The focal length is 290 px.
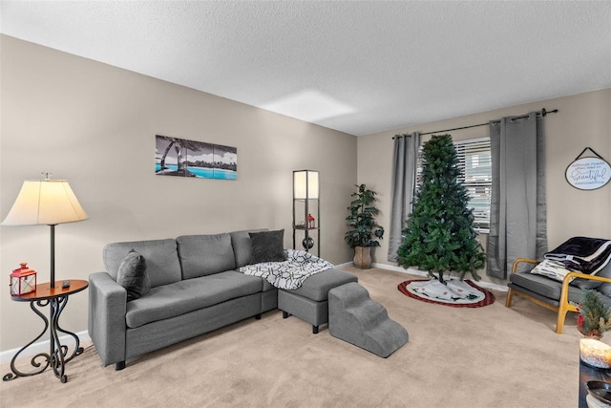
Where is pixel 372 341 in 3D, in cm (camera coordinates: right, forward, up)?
(56, 241, -115)

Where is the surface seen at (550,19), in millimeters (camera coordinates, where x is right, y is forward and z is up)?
(1841, 2166, 1385)

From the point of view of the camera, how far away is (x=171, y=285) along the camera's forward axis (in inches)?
111

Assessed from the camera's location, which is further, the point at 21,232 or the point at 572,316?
the point at 572,316

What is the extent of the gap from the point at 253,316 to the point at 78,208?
1.94 m

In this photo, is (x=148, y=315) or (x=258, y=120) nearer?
(x=148, y=315)

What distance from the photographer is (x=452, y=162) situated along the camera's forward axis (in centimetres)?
398

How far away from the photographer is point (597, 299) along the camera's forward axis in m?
1.59

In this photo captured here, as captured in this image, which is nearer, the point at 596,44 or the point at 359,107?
the point at 596,44

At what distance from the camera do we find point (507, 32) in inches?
91.8

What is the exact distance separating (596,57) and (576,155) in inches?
53.6

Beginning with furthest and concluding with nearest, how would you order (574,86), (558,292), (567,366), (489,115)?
(489,115)
(574,86)
(558,292)
(567,366)

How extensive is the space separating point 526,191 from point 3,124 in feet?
18.8

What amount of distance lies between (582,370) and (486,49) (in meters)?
2.51

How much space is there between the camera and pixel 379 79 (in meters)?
3.23

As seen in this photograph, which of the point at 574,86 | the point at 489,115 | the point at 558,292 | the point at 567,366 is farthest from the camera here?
the point at 489,115

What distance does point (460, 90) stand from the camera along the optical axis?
11.6 feet

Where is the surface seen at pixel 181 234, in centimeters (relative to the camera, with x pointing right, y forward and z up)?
(-146, 341, -36)

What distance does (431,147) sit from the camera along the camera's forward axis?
402 cm

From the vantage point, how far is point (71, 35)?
2373mm

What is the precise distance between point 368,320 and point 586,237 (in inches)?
120

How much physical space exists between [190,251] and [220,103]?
6.32 ft

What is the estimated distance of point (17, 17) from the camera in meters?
2.14
